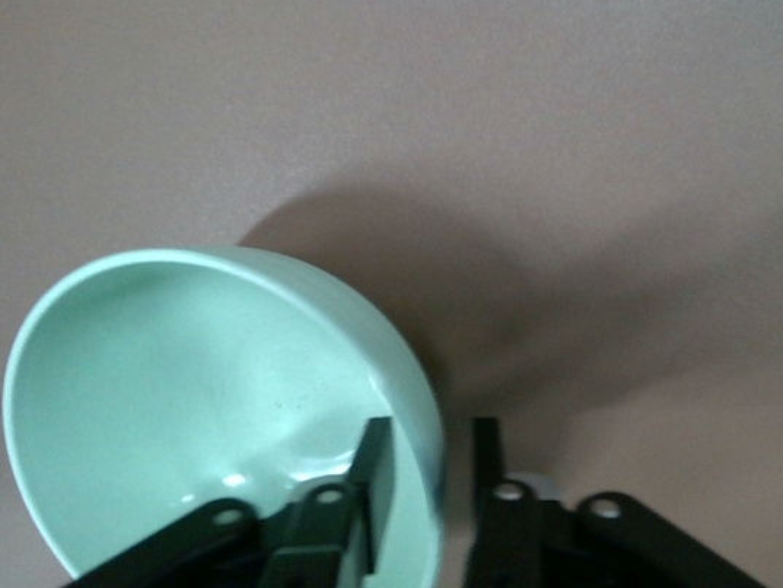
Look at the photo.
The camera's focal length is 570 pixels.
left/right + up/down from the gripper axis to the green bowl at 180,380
Left 8.8 cm, up 0.9 cm.
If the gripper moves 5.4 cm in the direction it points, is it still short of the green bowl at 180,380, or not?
No.
